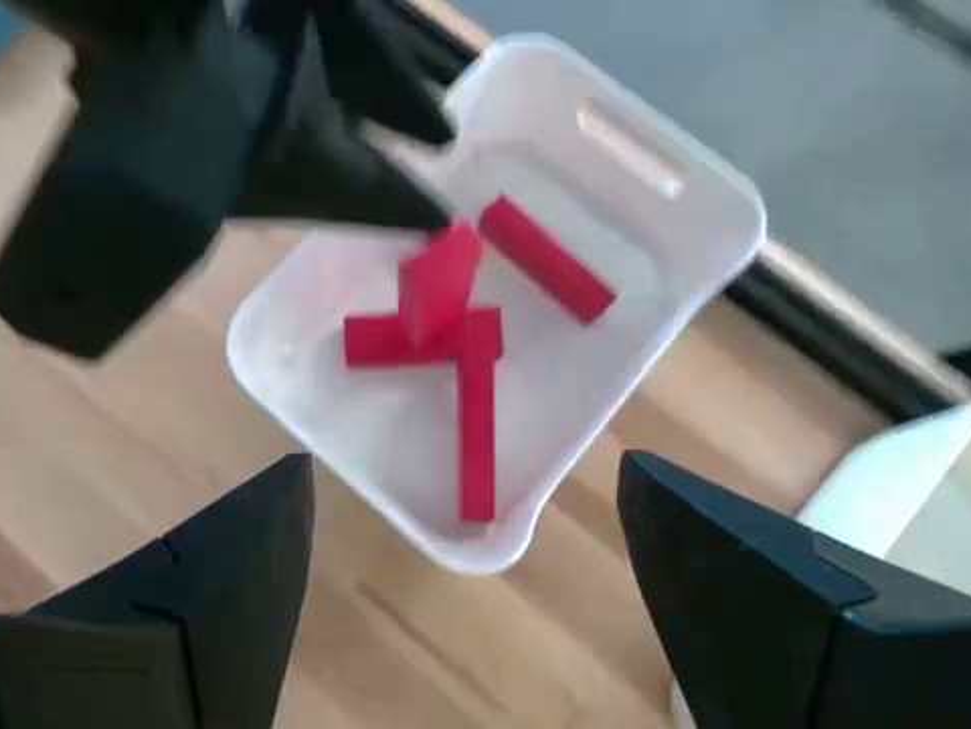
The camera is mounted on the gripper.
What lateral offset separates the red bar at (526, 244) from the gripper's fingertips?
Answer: 47 millimeters right
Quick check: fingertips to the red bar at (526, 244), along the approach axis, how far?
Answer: about 230 millimeters
